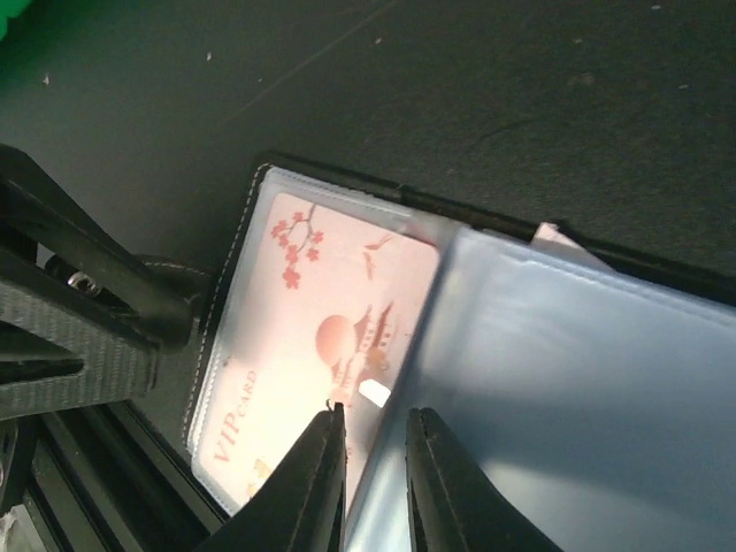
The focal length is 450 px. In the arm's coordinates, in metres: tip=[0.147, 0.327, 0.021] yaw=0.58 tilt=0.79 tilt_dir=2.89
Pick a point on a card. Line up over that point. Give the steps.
Card: at (328, 311)
Going straight down, the gripper lands at: (389, 429)
Offset right in the picture ≈ -0.017 m
Offset up in the picture ≈ 0.025 m
Picture right, in the arm's axes = (cos(yaw), sin(yaw)) = (cos(0.58), sin(0.58)) = (0.836, 0.548)
Picture up, in the arm's axes = (-sin(yaw), cos(yaw)) = (-0.548, 0.836)
Move = offset right × picture right + offset up × picture up = -0.017 × (0.836, 0.548) + 0.025 × (-0.548, 0.836) = (-0.028, 0.012) m
New position = tip + move = (0.147, 0.327) + (-0.028, 0.012) = (0.119, 0.339) m
Distance to move = √((-0.028)² + 0.012²) = 0.030 m
Lined up to begin with (within 0.02 m)? 0.030 ≥ 0.02, so no
